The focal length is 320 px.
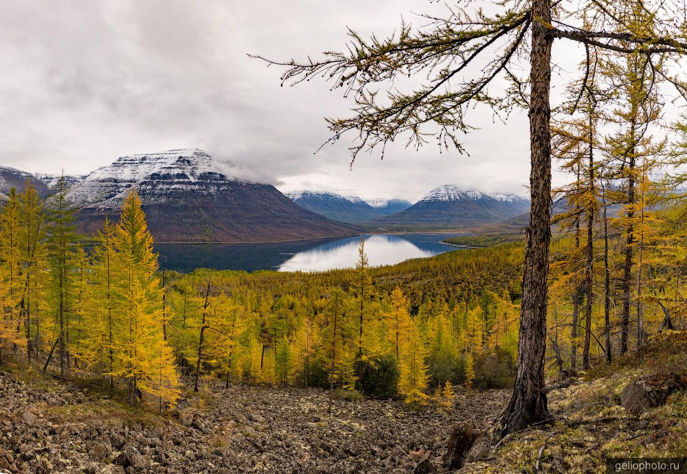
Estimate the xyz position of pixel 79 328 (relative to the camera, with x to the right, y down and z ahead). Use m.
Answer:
(-14.70, 5.08, 17.64)

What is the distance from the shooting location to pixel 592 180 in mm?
12219

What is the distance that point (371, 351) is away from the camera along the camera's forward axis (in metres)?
25.6

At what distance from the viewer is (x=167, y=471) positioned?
10539 millimetres

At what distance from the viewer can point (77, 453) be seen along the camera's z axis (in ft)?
32.4

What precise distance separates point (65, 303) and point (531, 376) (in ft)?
84.2

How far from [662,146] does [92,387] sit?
27.1 meters

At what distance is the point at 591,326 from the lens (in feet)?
50.6

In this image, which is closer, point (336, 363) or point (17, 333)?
point (17, 333)

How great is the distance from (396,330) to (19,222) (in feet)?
91.6

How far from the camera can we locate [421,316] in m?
51.0

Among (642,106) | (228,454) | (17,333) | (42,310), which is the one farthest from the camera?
(42,310)

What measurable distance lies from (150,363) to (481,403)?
22717 millimetres

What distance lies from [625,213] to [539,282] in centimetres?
1087

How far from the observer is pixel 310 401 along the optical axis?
24453 mm

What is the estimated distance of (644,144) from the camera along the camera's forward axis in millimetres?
11242

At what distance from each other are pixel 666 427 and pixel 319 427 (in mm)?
17075

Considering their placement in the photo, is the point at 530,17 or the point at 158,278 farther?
the point at 158,278

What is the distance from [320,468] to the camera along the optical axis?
12180 mm

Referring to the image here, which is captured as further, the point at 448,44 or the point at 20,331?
the point at 20,331

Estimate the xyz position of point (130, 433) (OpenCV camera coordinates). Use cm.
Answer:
(-830, 763, 1233)

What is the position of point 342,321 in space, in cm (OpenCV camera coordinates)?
(-7, 645, 2422)

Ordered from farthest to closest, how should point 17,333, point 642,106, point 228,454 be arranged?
1. point 17,333
2. point 228,454
3. point 642,106
